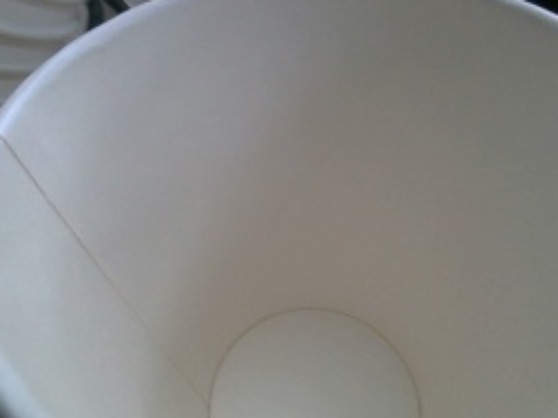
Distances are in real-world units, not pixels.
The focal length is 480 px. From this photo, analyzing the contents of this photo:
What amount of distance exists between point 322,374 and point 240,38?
10.0 centimetres

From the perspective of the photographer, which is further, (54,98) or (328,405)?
(328,405)

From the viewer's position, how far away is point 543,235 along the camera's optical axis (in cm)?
9.6

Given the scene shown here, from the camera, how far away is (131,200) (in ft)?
0.34

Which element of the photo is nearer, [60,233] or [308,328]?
[60,233]

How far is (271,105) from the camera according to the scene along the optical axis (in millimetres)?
118

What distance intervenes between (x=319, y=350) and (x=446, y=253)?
0.176ft

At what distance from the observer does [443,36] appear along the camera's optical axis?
100mm

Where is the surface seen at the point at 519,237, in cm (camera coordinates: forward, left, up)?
(10.1, -4.9, -0.6)

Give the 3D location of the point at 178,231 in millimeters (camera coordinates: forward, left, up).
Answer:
(120, 25, -6)

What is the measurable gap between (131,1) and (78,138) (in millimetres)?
156

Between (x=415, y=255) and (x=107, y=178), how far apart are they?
0.08 m

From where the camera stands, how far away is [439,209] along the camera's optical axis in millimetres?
119

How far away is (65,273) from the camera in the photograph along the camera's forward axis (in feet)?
0.29

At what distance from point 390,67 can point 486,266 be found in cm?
4.9

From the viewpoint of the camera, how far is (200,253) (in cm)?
13.0

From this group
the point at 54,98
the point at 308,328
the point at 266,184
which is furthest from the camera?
the point at 308,328

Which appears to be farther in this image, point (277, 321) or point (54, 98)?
point (277, 321)

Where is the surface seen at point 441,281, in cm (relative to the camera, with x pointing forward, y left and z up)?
(12.4, -4.1, -1.8)

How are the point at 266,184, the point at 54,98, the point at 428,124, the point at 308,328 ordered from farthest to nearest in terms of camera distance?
the point at 308,328 > the point at 266,184 > the point at 428,124 > the point at 54,98

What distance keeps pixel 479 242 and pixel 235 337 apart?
0.263ft

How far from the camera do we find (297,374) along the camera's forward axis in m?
0.15

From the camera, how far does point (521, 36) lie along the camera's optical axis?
92mm
